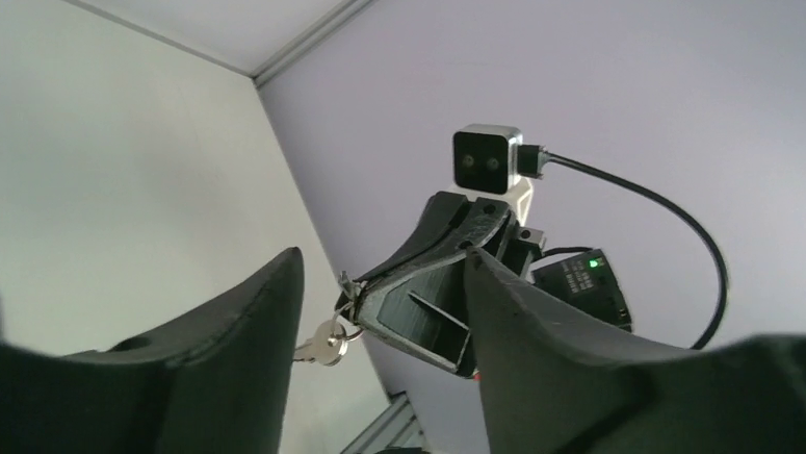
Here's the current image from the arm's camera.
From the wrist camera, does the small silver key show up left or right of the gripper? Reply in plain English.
To bring the tool in line with the small silver key, nudge it left.
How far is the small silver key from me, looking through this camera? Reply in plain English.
In this image, the depth of the small silver key is roughly 19.6 centimetres.
